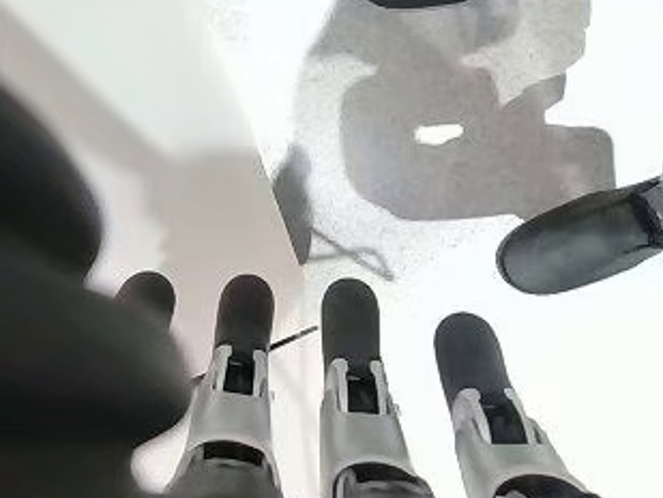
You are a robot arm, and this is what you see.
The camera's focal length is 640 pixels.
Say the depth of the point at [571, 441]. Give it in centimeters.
52.9
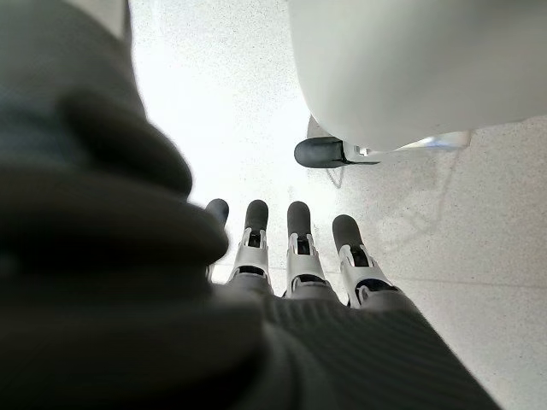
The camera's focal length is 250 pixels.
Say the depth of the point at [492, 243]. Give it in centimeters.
38.9
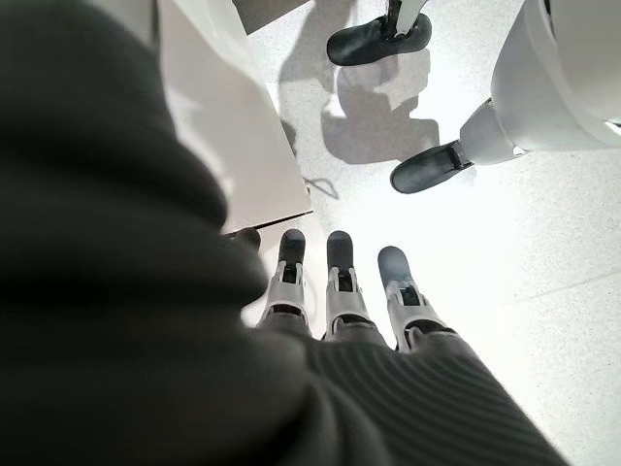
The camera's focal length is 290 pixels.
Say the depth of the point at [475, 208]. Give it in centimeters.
51.3
